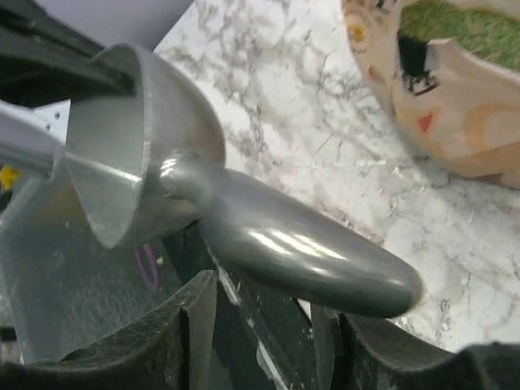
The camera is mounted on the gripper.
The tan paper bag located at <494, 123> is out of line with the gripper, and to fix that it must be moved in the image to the left.
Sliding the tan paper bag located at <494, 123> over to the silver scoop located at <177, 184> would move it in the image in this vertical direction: down.
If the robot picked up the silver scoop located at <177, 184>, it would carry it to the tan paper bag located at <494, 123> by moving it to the right in the frame.
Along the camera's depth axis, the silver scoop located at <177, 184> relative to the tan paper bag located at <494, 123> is closer.
